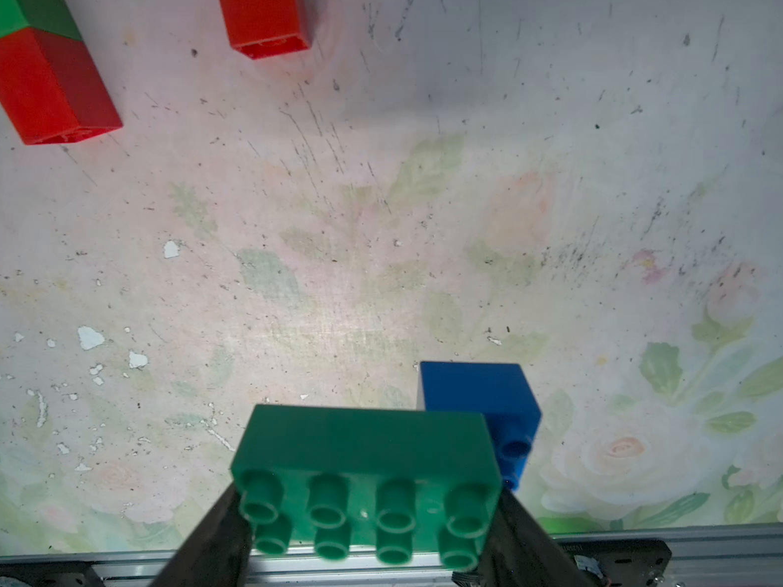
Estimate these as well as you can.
From the camera's point of view, is the small blue brick seen at [487, 389] or the green brick seen at [390, 480] farther away? Answer in JSON.
=> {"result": "small blue brick"}
The green brick seen at [390, 480]: how long in millimetres? Answer in JSON.
=> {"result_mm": 58}
